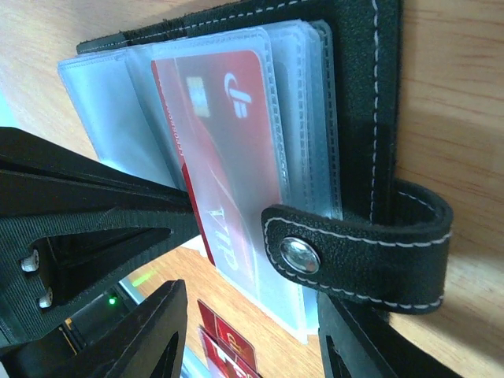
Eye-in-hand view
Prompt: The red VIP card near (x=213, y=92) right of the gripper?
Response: no

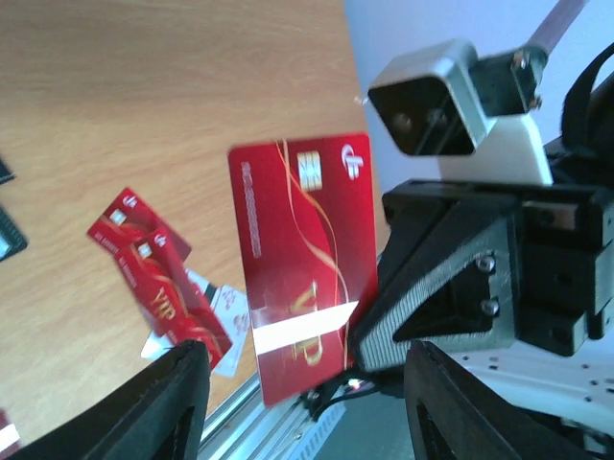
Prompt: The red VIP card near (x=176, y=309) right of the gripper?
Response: no

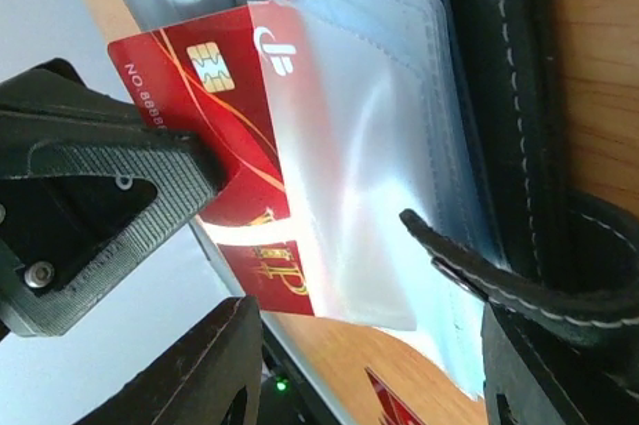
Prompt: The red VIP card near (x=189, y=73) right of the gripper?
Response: no

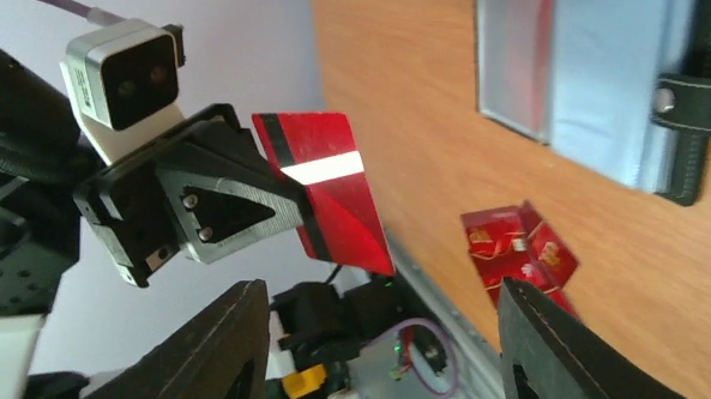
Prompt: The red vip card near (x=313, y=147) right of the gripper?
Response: no

